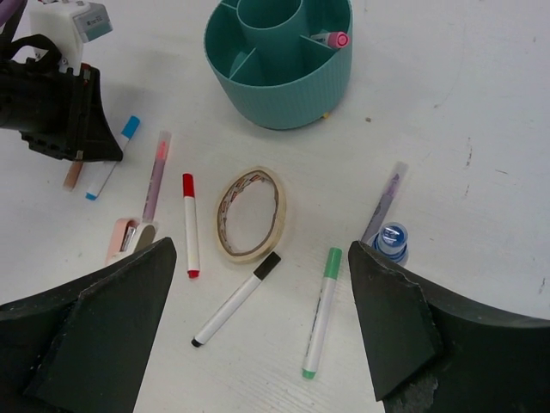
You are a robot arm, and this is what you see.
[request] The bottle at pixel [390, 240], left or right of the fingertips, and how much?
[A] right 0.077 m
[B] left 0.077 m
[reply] A
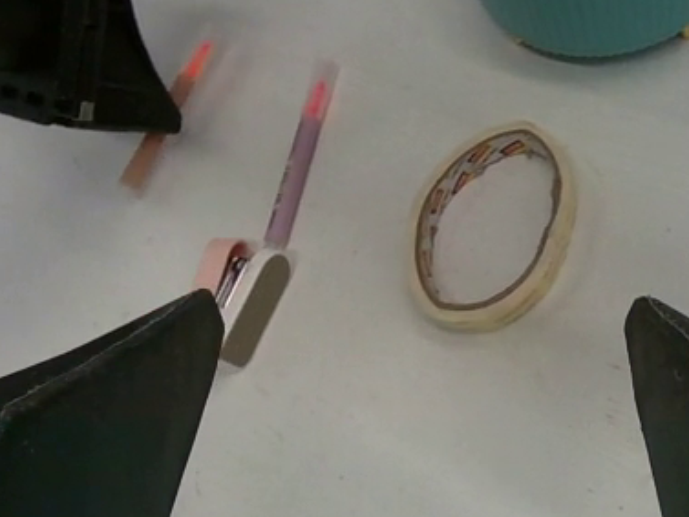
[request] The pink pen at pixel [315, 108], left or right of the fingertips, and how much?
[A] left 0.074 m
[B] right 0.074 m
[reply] A
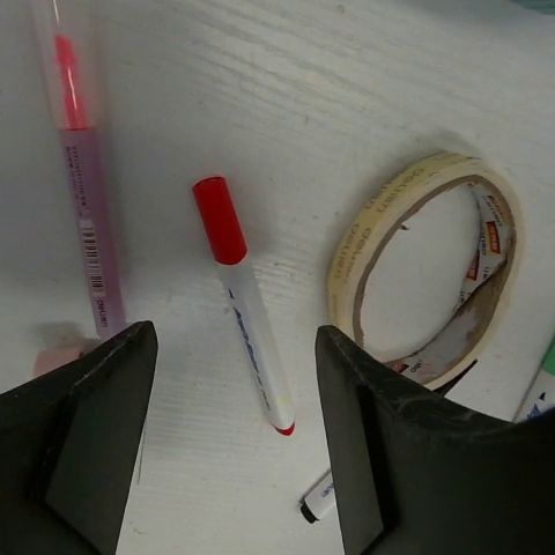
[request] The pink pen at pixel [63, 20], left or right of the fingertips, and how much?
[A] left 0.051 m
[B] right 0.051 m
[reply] A
